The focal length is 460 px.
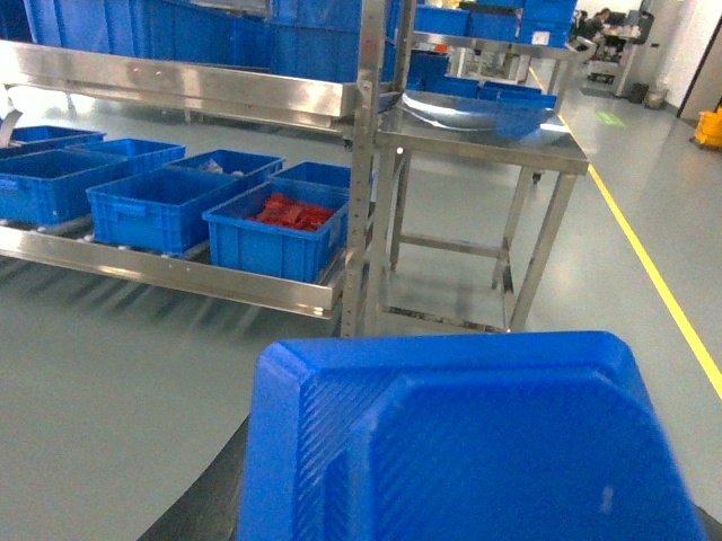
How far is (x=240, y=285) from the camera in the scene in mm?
1341

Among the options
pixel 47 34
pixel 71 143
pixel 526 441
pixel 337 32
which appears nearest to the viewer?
pixel 526 441

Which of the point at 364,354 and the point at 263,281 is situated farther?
the point at 263,281

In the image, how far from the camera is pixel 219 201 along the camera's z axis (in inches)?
61.69

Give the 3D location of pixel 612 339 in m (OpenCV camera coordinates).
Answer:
(0.043, 0.011, 0.082)

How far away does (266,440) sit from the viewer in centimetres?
8.4

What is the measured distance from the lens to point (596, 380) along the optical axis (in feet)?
0.228

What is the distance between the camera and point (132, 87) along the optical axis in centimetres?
107.2

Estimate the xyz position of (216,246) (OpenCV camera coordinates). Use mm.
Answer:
(-449, -102, 1330)

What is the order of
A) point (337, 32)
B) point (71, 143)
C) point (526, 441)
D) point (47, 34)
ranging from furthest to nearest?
point (71, 143) > point (337, 32) > point (47, 34) > point (526, 441)

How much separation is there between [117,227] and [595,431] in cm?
157.8

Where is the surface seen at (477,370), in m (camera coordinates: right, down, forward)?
(0.017, 0.014, 0.073)

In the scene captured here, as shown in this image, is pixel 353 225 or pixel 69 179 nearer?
pixel 353 225

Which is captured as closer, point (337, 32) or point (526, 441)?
point (526, 441)

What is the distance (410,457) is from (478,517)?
0.012 m

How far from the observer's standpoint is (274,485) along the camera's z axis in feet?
0.251

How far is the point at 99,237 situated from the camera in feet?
4.698

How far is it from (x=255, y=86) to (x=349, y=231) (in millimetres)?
465

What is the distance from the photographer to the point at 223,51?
144.9 cm

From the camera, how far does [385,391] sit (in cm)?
7.1

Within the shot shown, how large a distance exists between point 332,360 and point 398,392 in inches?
0.84

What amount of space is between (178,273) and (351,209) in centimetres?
55.6

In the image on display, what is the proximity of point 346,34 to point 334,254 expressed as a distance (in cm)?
67.1
